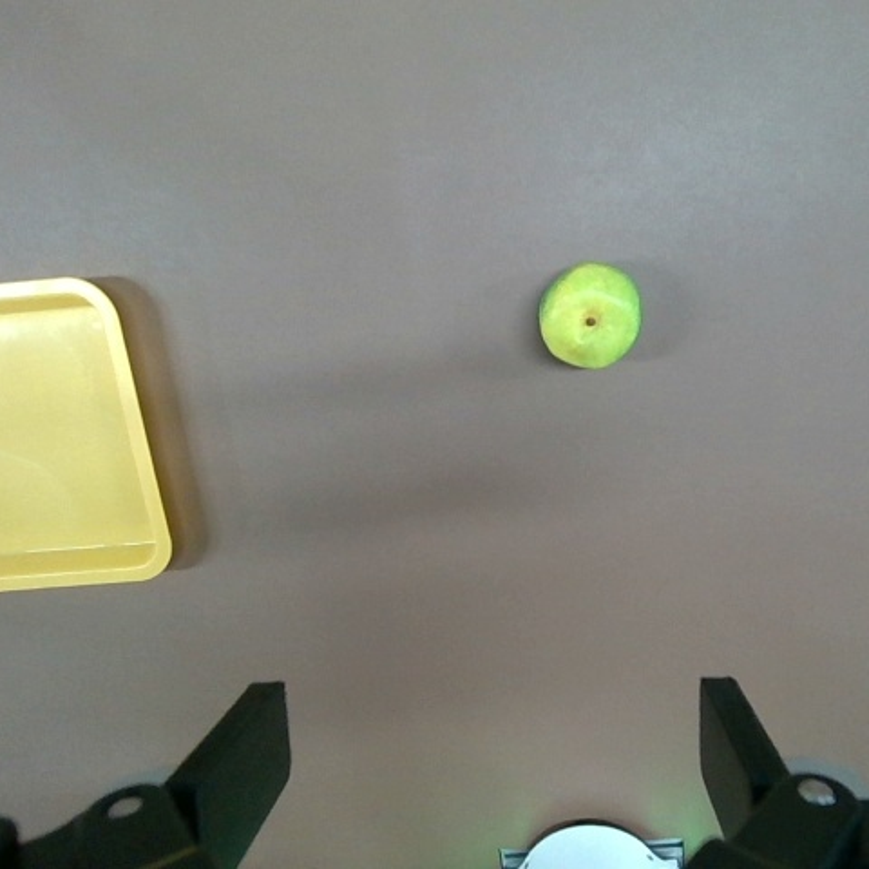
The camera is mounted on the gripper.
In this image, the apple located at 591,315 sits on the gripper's right.
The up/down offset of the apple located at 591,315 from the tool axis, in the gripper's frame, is 10.7 centimetres up.
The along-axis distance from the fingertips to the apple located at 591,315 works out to 35.5 centimetres.
